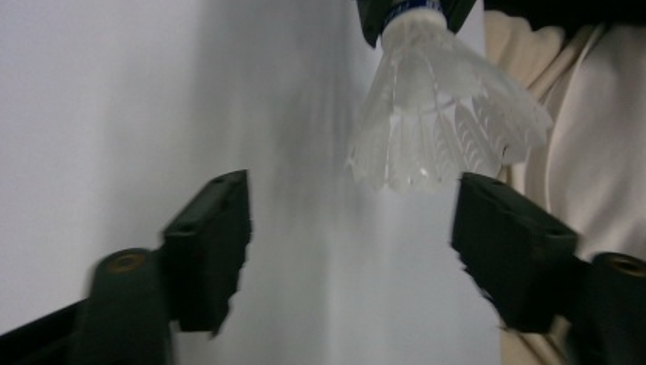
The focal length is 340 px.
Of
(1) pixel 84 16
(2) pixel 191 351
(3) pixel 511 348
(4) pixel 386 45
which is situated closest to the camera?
(4) pixel 386 45

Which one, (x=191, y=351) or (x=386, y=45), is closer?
(x=386, y=45)

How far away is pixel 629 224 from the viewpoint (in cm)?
21.1

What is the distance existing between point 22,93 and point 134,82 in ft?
0.205

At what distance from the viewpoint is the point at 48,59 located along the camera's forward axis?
0.644 ft

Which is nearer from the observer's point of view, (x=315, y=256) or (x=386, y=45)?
(x=386, y=45)

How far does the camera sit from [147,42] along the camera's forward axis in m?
0.203

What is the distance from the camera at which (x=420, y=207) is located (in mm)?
204

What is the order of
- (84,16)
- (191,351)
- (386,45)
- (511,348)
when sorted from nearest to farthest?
(386,45) → (191,351) → (84,16) → (511,348)

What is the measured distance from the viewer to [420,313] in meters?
0.195

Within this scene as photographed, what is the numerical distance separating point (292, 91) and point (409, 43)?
10.5 cm

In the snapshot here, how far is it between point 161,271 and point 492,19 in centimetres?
32.2

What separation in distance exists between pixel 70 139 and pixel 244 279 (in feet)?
0.423

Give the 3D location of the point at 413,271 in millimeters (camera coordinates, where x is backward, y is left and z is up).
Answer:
(-198, -54, -53)

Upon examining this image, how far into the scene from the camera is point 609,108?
0.773 feet

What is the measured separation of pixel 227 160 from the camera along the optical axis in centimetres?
19.7

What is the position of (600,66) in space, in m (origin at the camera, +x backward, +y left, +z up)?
(-0.254, -0.212, 0.088)

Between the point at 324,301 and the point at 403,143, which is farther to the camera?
the point at 324,301

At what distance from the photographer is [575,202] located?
0.229 metres

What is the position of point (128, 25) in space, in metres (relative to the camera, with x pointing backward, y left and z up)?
(-0.203, 0.119, 0.096)

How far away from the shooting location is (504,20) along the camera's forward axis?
0.287m

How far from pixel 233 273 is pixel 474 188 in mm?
68

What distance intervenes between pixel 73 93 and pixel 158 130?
2.13 inches
